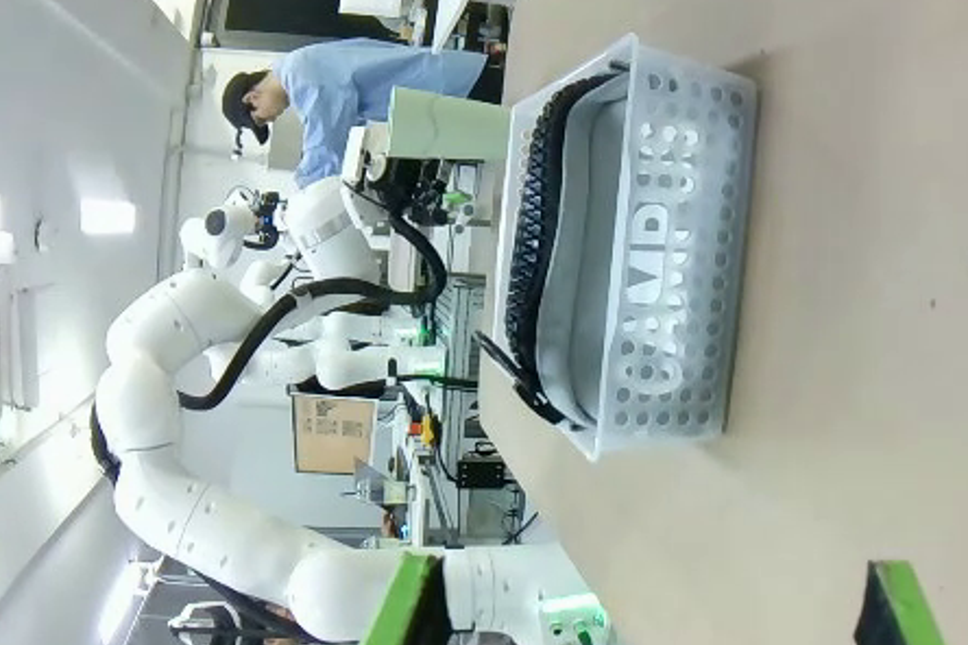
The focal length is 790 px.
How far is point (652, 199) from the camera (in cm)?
38.1
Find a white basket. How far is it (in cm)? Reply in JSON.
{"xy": [687, 120], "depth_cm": 38.2}
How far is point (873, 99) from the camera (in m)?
0.315
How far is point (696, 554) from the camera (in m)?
0.499
